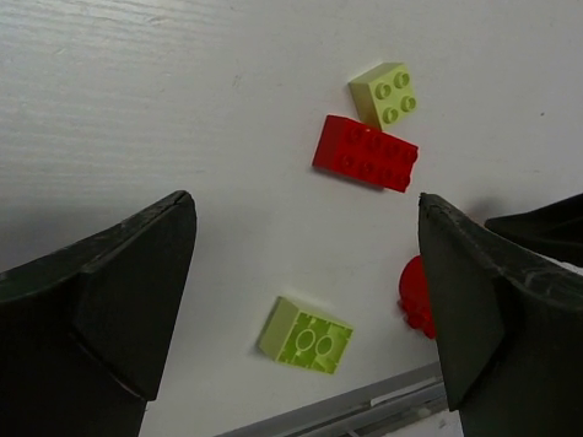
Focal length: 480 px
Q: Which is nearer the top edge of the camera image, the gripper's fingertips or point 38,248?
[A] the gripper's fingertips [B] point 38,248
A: [A]
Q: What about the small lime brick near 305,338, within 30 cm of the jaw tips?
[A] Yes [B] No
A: [A]
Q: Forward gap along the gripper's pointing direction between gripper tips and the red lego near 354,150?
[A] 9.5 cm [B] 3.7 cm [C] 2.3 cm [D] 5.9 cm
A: [A]
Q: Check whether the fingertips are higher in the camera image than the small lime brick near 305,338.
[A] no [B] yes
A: [B]
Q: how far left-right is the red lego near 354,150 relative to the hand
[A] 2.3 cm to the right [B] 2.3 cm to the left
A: [A]
